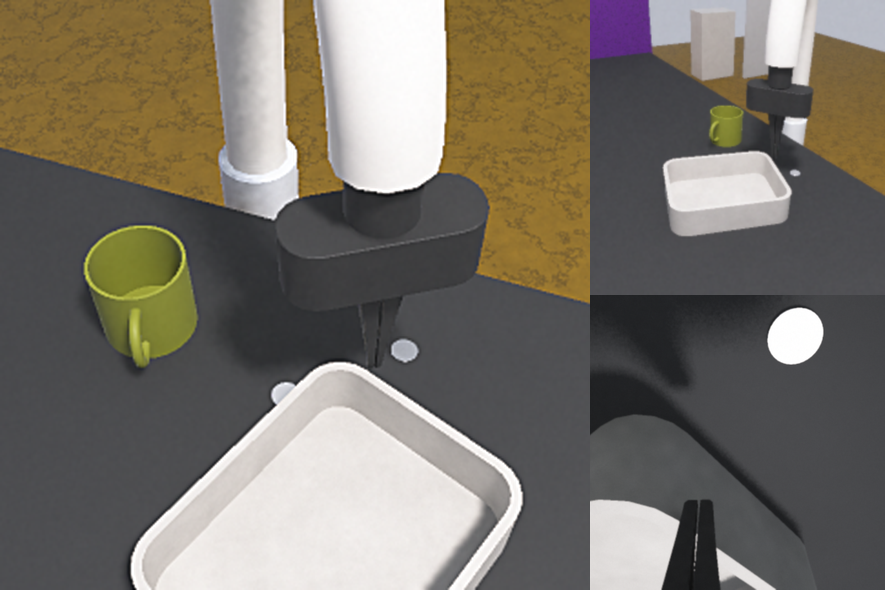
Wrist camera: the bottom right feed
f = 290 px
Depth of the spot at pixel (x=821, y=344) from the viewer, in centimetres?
Maybe 13.9 cm.
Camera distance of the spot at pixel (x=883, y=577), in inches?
10.9 in, roughly.
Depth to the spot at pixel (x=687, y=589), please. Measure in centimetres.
Its depth is about 8.3 cm.
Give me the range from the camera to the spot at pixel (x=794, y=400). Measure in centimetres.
It's 15.6 cm away.
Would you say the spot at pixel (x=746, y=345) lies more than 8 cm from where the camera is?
yep
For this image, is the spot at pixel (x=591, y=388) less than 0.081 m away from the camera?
nope
